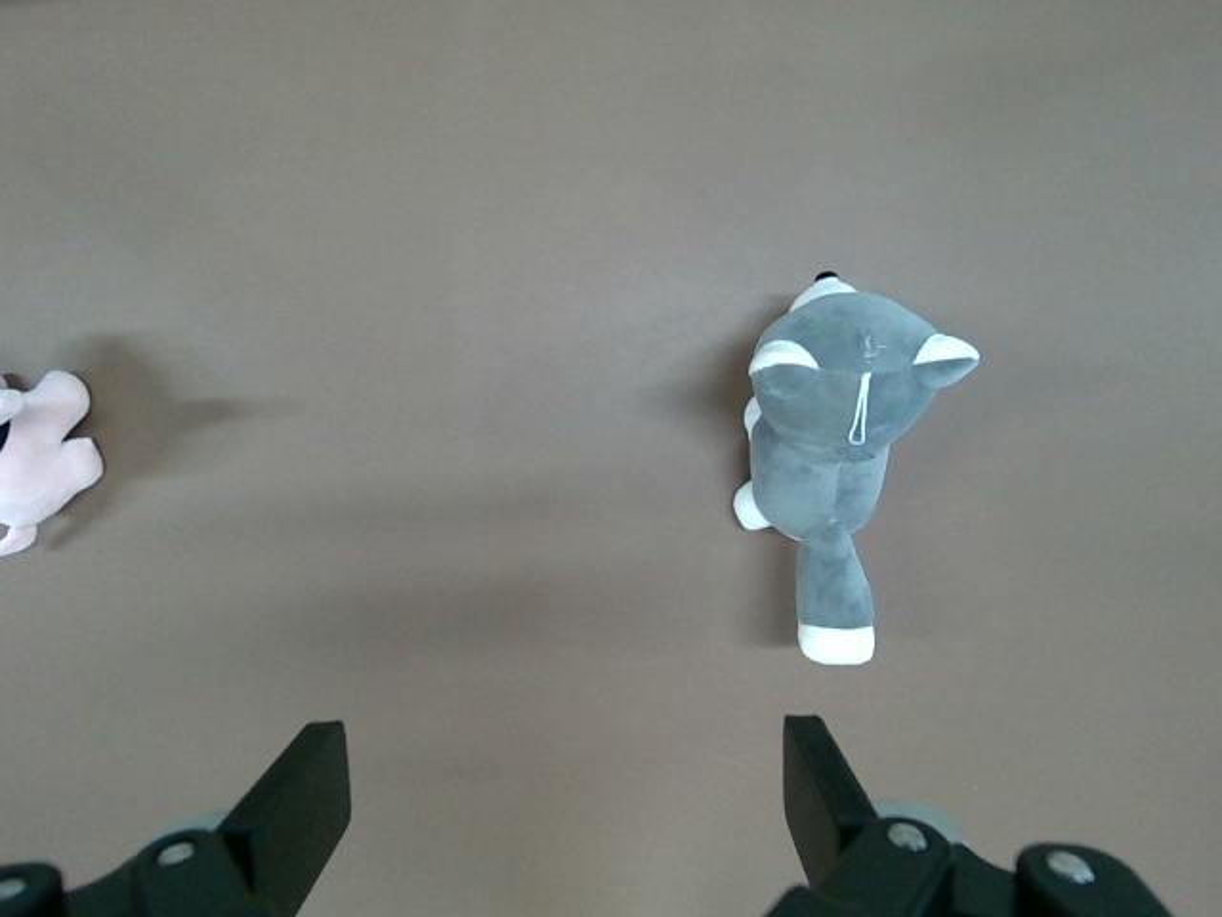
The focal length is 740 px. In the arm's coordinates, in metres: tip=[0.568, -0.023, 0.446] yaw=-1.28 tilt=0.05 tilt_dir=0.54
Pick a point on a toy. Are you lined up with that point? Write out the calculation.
Toy: pixel (846, 371)
Going straight down, the gripper lands at: (604, 496)
Error right in the picture ≈ 0.152 m
Error up in the picture ≈ 0.093 m
Picture right, in the arm's axes = (cos(yaw), sin(yaw)) = (cos(-1.28), sin(-1.28)) = (0.287, -0.958)
Picture up, in the arm's axes = (-sin(yaw), cos(yaw)) = (0.958, 0.287)
Move = error right * picture right + error up * picture up = 0.152 * (0.287, -0.958) + 0.093 * (0.958, 0.287) = (0.133, -0.119) m
Target = tip + move = (0.568, -0.023) + (0.133, -0.119) = (0.701, -0.142) m
Length of the move = sqrt(0.133^2 + (-0.119)^2) = 0.178 m
Lined up (within 0.02 m)? 0.178 >= 0.02, so no
